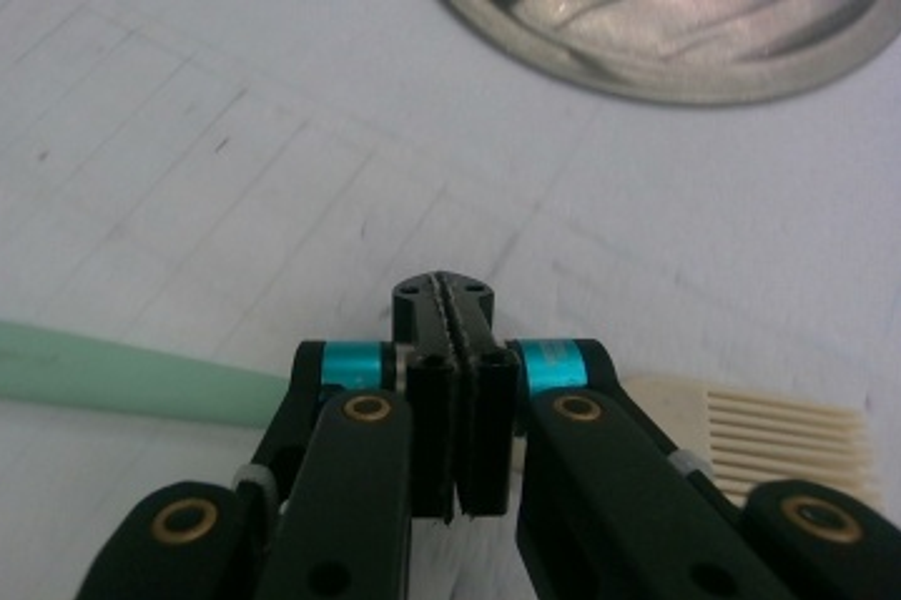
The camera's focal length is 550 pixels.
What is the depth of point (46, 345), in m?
0.113
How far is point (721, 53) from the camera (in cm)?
13.4
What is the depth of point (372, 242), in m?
0.120
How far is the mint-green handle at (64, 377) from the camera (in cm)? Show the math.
Actual size: about 1.4 cm
Edges: (60, 403), (71, 334)
Apparent size = sqrt((71 - 60)^2 + (403 - 334)^2) = 70 px
Distance from the camera = focal length * actual size / apparent size = 550 * 1.4 / 70 = 11.0 cm
